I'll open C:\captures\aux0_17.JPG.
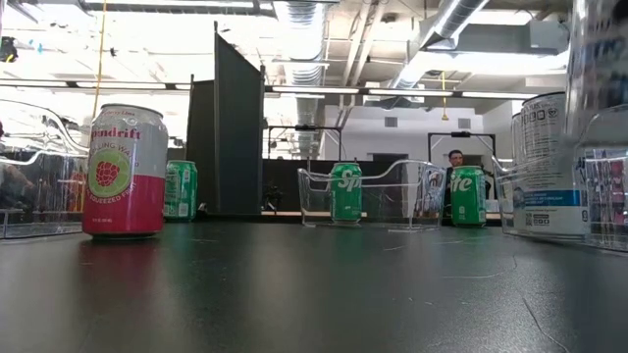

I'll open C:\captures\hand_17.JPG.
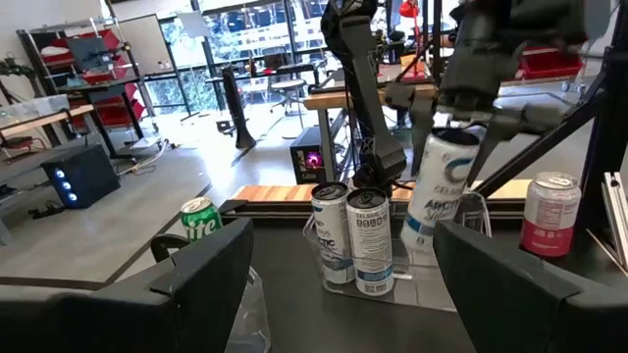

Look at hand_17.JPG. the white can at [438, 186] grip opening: 5.3 cm.
